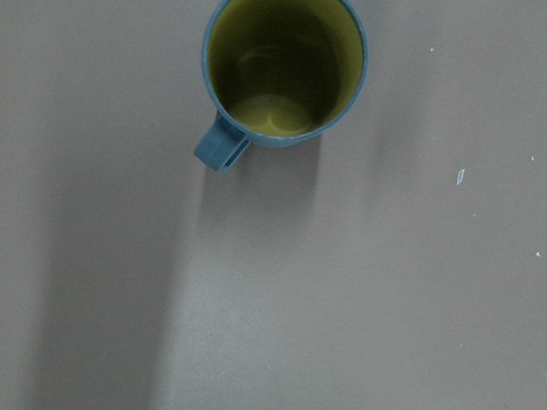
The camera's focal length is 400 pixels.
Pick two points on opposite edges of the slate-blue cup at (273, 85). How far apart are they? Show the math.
Actual size ~ 7.9 cm
Edges: (205, 85), (362, 85)
Apparent size = 362 - 205 = 157 px
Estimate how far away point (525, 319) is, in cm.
32.4
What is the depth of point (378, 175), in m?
0.304
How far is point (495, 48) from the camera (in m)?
0.303
